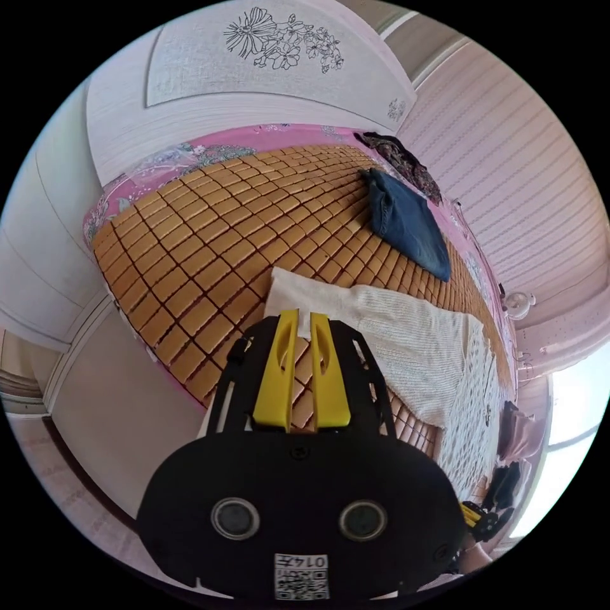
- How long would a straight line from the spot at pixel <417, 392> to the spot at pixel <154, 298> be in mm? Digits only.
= 355
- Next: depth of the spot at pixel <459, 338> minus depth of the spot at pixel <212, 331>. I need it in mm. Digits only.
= 168
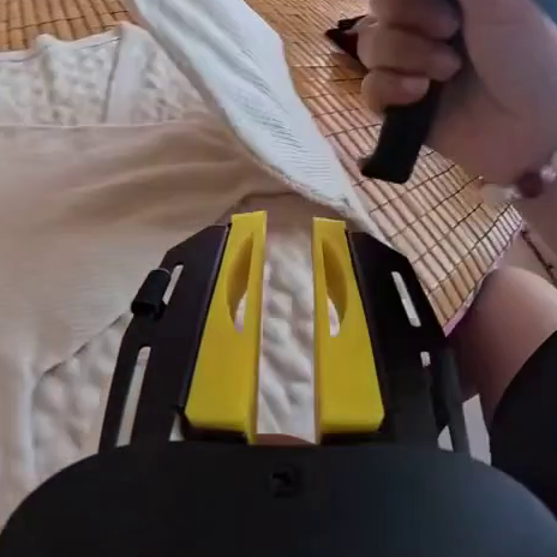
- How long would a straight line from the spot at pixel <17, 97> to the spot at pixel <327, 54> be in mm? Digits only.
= 506
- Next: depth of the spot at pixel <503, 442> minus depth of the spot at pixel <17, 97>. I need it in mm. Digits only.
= 67
